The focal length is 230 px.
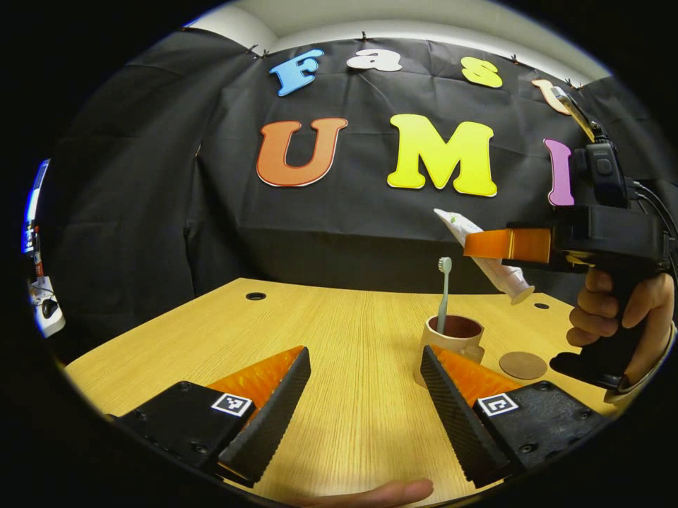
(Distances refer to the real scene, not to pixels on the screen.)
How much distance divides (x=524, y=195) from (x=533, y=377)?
0.63 metres

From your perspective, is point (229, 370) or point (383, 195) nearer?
point (229, 370)

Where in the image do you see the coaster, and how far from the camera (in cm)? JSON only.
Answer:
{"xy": [522, 365], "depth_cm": 21.1}

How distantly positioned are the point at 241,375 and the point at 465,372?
0.12 metres

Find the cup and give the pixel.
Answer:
(455, 337)

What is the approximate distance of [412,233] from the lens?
1.959 ft

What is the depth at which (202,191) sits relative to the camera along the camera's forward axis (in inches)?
25.53

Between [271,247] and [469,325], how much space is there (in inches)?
22.32

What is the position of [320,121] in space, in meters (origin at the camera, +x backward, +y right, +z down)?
(-0.616, -0.077, -0.490)

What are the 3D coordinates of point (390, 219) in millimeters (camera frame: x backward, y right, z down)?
(-604, 139, -108)

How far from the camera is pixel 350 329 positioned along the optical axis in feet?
1.26

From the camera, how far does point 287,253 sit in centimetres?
64.8

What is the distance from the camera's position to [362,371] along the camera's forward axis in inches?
10.12

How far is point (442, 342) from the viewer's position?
0.647ft

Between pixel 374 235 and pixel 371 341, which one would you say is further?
pixel 374 235

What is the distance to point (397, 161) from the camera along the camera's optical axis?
0.59m

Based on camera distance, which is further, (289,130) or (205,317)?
(289,130)

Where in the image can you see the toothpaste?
[498,275]

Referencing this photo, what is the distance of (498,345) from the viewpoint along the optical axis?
11.11 inches

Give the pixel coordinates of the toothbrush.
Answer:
[443, 293]

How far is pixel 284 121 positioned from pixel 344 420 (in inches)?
33.69
